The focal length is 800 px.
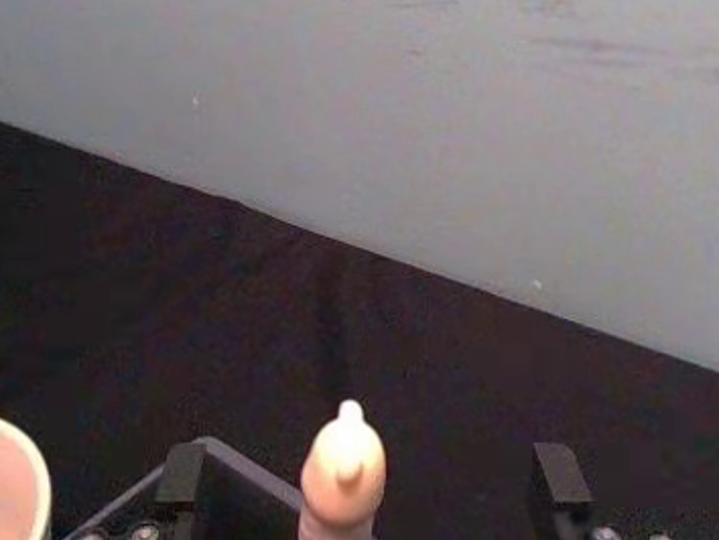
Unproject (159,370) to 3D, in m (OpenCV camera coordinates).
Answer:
(-0.110, 0.055, 0.440)

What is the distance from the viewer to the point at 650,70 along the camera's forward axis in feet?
1.242

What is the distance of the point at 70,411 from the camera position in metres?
0.414

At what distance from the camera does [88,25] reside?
2.097ft

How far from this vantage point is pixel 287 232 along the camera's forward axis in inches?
22.35

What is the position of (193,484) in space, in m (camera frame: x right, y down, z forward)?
(-0.031, 0.040, 0.150)

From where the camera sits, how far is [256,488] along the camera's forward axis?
0.204m

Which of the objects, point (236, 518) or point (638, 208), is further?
point (638, 208)

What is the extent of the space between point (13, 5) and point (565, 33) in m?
0.526

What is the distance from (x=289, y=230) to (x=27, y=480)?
0.998 ft

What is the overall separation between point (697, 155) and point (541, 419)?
148 mm

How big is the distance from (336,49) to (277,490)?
0.348 meters

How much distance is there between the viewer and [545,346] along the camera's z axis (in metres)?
0.444

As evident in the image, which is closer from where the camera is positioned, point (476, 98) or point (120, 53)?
point (476, 98)

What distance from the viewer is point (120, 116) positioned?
0.669 m

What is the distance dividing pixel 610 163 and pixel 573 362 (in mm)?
106

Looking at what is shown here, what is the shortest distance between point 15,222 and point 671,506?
0.491m

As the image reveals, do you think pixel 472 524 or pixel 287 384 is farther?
pixel 287 384

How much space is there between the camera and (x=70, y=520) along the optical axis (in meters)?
0.353

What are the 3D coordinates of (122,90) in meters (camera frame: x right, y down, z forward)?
(-0.197, -0.150, 0.650)

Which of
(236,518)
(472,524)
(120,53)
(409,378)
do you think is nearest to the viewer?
(236,518)

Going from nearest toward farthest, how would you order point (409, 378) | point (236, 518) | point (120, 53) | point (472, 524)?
point (236, 518) < point (472, 524) < point (409, 378) < point (120, 53)

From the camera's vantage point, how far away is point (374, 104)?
49.2 cm
